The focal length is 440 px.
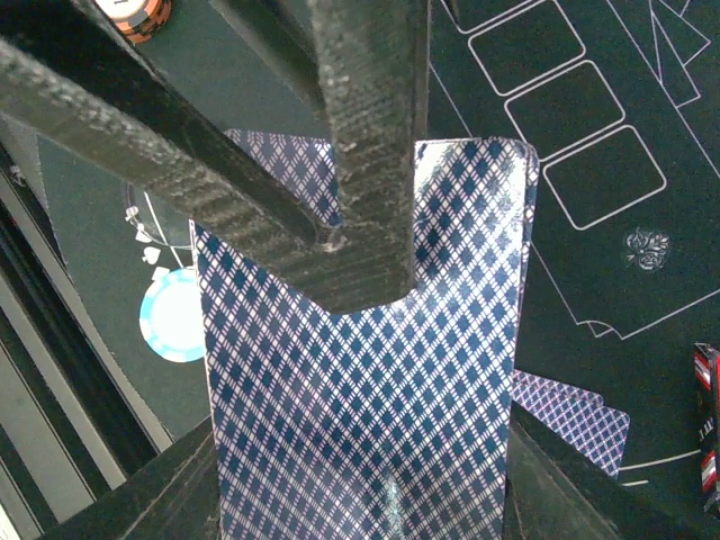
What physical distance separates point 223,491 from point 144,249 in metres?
0.161

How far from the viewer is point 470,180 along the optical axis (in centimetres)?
7.4

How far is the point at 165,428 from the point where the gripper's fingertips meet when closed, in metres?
0.147

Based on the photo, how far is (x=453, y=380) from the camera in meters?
0.078

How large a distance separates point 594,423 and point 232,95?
22.1 cm

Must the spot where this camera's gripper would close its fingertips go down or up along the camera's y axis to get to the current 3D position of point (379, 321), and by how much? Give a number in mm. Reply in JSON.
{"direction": "up", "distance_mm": 25}

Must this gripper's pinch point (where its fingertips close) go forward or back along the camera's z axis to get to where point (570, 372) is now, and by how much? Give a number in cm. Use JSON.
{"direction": "forward", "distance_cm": 9.4}

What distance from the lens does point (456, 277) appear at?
75 mm

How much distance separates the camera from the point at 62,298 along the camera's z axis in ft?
0.745

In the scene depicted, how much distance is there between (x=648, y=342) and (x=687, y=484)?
60 millimetres

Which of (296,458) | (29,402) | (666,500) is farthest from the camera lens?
(29,402)

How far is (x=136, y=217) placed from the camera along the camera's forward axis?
0.208 metres

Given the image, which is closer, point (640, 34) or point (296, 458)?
point (296, 458)

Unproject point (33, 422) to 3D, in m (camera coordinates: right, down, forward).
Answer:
(-0.156, 0.073, 0.210)

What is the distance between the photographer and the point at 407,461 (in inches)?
3.20

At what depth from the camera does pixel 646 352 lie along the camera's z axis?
188 mm

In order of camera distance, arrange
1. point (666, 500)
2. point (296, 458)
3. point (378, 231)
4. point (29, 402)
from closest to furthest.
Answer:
point (378, 231)
point (296, 458)
point (666, 500)
point (29, 402)

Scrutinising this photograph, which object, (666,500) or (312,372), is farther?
(666,500)

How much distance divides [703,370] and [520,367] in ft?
0.242

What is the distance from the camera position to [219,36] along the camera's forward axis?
21.7cm

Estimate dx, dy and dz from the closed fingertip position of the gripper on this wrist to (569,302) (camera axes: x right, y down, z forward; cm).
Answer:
(9.1, -2.0, 9.7)

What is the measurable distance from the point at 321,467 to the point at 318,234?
0.149 ft

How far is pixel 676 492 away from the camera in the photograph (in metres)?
0.182

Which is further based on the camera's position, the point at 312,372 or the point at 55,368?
the point at 55,368

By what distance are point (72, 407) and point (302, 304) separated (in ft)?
0.639

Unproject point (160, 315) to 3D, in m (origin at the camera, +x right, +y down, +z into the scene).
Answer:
(-0.084, 0.019, 0.190)

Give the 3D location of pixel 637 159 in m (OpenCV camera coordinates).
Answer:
(0.126, -0.050, 0.195)
